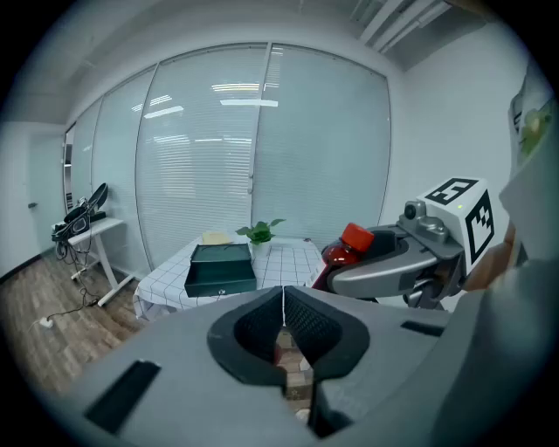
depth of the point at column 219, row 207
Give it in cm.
92.5 cm
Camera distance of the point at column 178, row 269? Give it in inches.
18.7 in
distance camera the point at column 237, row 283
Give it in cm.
40.0 cm
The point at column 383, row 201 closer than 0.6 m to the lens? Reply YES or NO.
NO
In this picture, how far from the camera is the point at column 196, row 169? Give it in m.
0.840 m
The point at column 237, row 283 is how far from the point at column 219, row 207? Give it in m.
0.686 m
